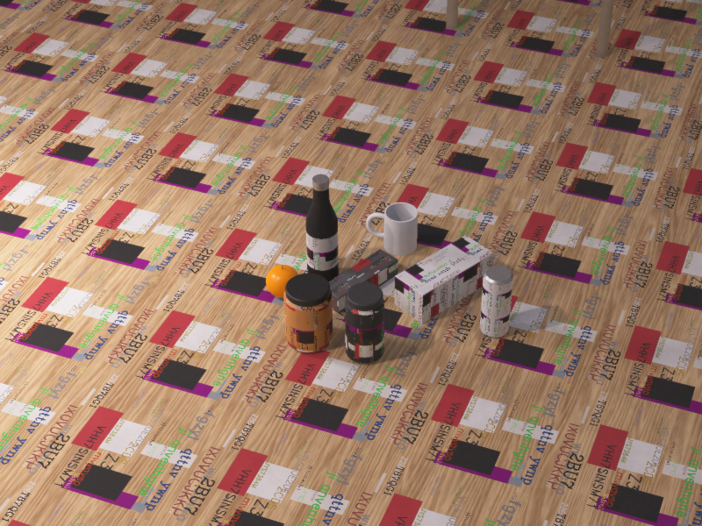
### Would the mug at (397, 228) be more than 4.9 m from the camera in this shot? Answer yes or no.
No.

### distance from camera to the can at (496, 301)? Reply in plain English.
The camera is separated from the can at (496, 301) by 2.40 m.

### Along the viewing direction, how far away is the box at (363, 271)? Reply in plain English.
Relative to the camera, the box at (363, 271) sits at a depth of 2.55 m.

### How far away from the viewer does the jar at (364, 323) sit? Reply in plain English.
The depth of the jar at (364, 323) is 2.34 m.

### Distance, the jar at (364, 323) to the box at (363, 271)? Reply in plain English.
The box at (363, 271) lies at a distance from the jar at (364, 323) of about 0.23 m.

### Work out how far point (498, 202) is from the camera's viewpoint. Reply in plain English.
The scene depth at point (498, 202) is 2.78 m.

